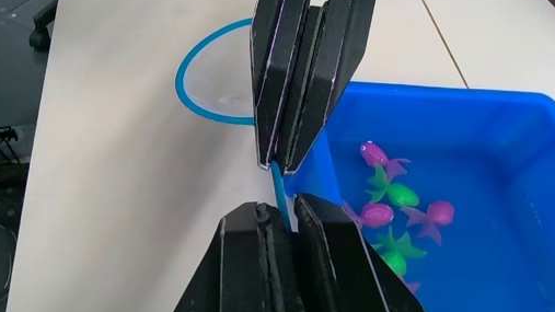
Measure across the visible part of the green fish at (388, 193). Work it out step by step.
Actual span ≈ 3.0 cm
Endpoints: (369, 178), (404, 206)
Apparent span = √((404 - 369)² + (206 - 178)²) = 45 px
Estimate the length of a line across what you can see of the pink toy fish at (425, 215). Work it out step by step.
Actual span ≈ 3.0 cm
Endpoints: (406, 207), (447, 225)
Apparent span = √((447 - 406)² + (225 - 207)²) = 45 px
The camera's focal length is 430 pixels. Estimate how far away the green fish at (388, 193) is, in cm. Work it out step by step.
Depth = focal length × actual span / apparent span = 430 × 3.0 / 45 = 28.7 cm
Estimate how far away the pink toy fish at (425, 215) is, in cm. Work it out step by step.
Depth = focal length × actual span / apparent span = 430 × 3.0 / 45 = 28.7 cm
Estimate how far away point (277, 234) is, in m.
0.075
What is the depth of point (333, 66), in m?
0.109
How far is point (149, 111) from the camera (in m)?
0.328
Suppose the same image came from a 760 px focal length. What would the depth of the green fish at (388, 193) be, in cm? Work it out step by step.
Depth = focal length × actual span / apparent span = 760 × 3.0 / 45 = 50.7 cm
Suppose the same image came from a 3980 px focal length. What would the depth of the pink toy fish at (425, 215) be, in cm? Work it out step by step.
Depth = focal length × actual span / apparent span = 3980 × 3.0 / 45 = 265.3 cm
